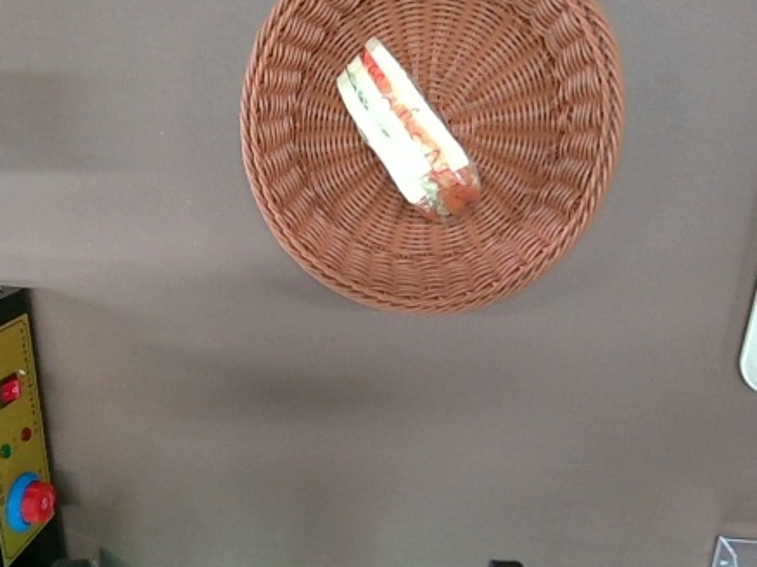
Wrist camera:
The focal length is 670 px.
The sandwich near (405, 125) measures 4.9 centimeters across.
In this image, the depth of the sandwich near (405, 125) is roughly 47.4 centimeters.
